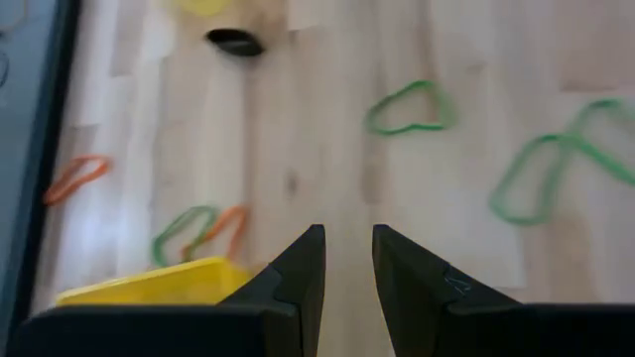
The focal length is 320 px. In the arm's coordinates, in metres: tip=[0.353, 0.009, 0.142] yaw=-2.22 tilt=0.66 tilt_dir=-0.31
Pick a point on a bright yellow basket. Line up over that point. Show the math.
Bright yellow basket: at (199, 282)
Spot straight below the gripper: (381, 255)
Error right in the picture ~ -0.138 m
Error up in the picture ~ -0.020 m
Picture right, in the arm's axes = (cos(yaw), sin(yaw)) = (cos(-2.22), sin(-2.22)) = (-0.605, -0.797)
Picture up, in the arm's axes = (-sin(yaw), cos(yaw)) = (0.797, -0.605)
Move = error right * picture right + error up * picture up = -0.138 * (-0.605, -0.797) + (-0.020) * (0.797, -0.605) = (0.068, 0.122) m
Target = tip + move = (0.353, 0.009) + (0.068, 0.122) = (0.421, 0.131) m
Length of the move = sqrt(0.068**2 + 0.122**2) = 0.140 m
Lined up before moving (within 0.02 m)? 0.140 >= 0.02, so no
